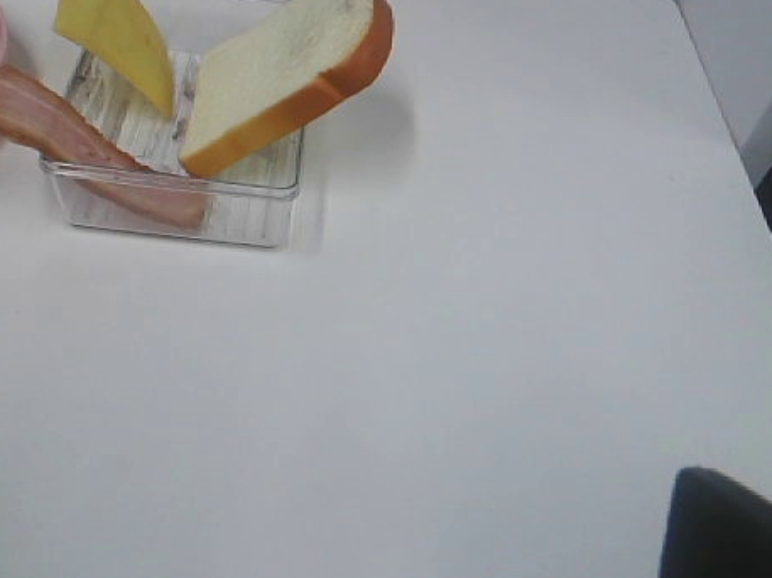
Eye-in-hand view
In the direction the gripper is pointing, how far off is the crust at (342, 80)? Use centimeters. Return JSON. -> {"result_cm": 33.8}
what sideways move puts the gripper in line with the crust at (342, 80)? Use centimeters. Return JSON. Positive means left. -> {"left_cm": -1.2}
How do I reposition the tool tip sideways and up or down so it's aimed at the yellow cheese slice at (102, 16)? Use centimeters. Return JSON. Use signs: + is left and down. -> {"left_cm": 12.4, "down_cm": -5.2}
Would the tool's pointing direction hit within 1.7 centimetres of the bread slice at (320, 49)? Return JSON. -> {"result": false}
